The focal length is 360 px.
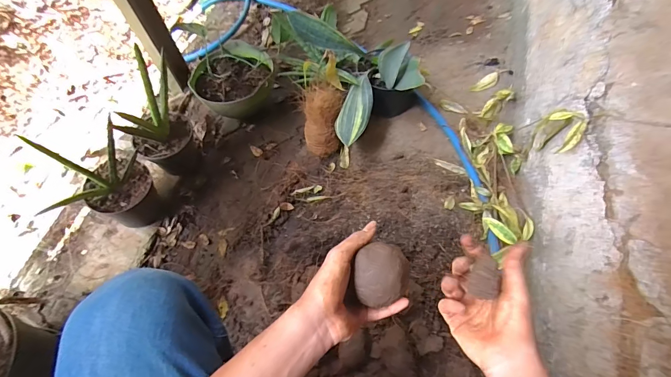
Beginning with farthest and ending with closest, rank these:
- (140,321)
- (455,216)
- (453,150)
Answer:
(453,150), (455,216), (140,321)

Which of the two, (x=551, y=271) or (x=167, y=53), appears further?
(x=167, y=53)

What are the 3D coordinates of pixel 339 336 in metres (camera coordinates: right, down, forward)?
(0.004, 0.136, 0.330)

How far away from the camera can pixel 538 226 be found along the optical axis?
0.646 meters

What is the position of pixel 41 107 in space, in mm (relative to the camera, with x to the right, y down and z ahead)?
(-1158, -318, 1413)

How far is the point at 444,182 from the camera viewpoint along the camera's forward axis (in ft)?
2.270

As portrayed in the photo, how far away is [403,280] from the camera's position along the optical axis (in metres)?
0.367

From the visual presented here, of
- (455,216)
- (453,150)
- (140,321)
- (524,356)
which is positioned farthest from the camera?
(453,150)

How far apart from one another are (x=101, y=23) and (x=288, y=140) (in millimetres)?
1483

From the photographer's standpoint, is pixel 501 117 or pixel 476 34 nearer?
pixel 501 117

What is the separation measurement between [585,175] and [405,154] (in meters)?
0.355

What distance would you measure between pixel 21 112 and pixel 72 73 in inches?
9.59

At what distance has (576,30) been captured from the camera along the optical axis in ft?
2.292

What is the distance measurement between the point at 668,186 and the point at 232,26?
3.674 feet

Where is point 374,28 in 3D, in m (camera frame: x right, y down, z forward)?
(0.118, -0.484, 1.084)

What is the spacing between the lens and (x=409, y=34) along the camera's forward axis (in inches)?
41.77

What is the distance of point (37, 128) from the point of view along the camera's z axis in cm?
140.4

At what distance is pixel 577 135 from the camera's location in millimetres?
531

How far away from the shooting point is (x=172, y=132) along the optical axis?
80.4 centimetres

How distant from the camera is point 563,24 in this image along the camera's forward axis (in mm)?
732

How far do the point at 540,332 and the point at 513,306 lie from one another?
0.913ft

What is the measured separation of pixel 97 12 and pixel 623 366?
2.269 meters

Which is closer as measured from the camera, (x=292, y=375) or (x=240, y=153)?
(x=292, y=375)
